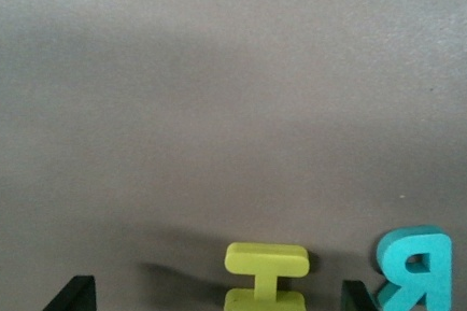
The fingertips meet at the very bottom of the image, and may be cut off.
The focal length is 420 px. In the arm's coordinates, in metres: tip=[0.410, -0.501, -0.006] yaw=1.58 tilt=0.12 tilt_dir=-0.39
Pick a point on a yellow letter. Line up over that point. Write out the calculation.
Yellow letter: at (266, 283)
Where the gripper would land: (219, 299)
Error right in the image ≈ 0.019 m
Error up in the image ≈ 0.010 m
Image right, in the arm's axes = (cos(yaw), sin(yaw)) = (cos(1.58), sin(1.58)) = (-0.009, 1.000)
Image up, in the arm's axes = (-sin(yaw), cos(yaw)) = (-1.000, -0.009)
Move = error right × image right + error up × image up = 0.019 × (-0.009, 1.000) + 0.010 × (-1.000, -0.009) = (-0.010, 0.019) m
Target = tip + move = (0.410, -0.501) + (-0.010, 0.019) = (0.400, -0.482) m
Distance to move = √((-0.010)² + 0.019²) = 0.021 m
Lined up before moving (within 0.02 m)? 0.021 ≥ 0.02, so no
